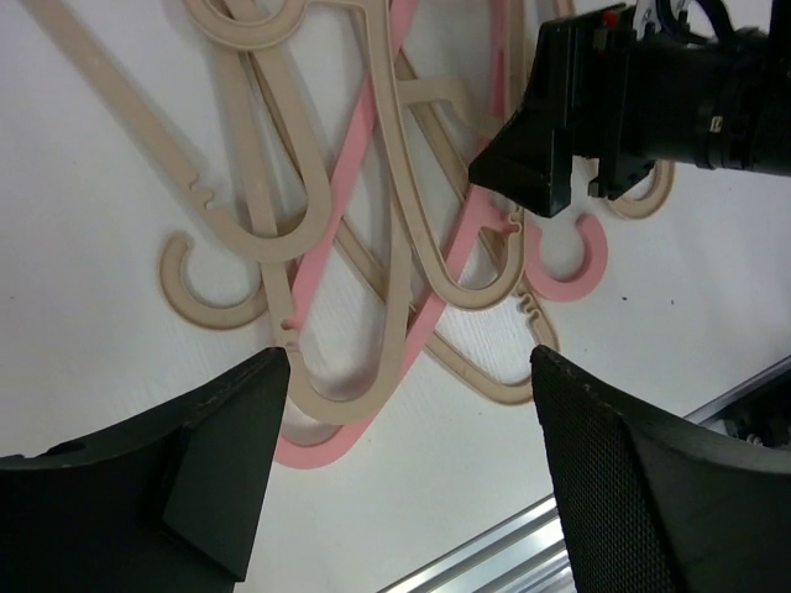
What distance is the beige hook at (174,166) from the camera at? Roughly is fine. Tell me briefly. Maybe 31 centimeters.
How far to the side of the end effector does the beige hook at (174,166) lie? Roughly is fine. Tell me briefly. It comes to 15 centimeters to the left.
